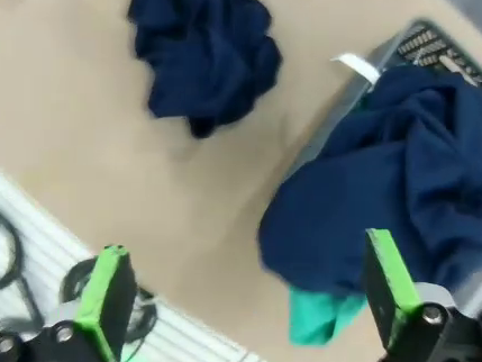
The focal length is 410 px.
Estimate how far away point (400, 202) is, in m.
0.325
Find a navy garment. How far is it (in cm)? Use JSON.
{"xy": [214, 57], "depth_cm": 44.5}
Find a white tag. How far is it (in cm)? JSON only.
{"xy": [358, 63], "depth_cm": 42.8}
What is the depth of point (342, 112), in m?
0.455
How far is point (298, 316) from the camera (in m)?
0.376
